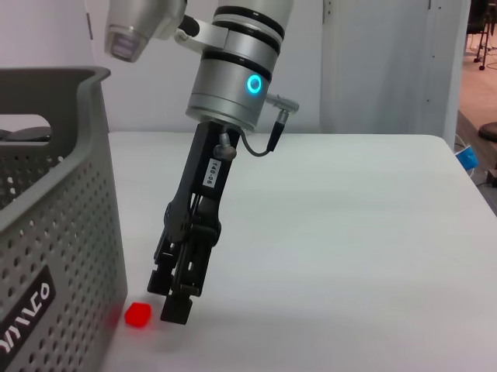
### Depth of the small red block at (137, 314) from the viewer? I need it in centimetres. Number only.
37.8

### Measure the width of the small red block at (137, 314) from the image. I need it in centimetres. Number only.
2.1

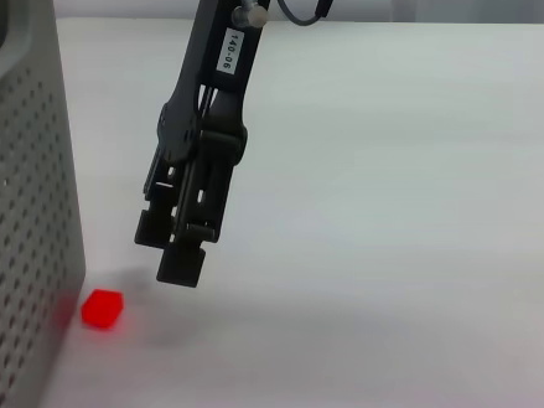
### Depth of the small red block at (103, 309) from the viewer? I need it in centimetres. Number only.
38.0

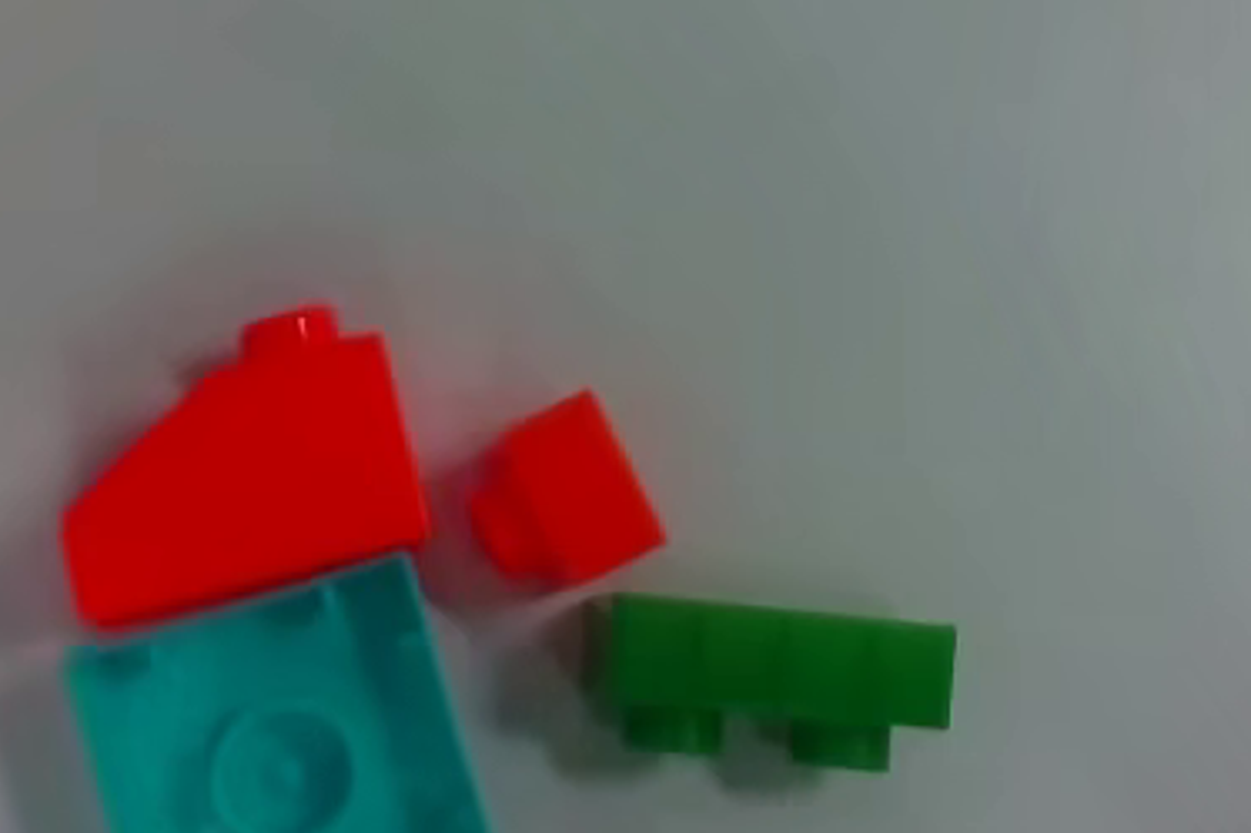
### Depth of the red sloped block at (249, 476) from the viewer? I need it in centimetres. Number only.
18.1

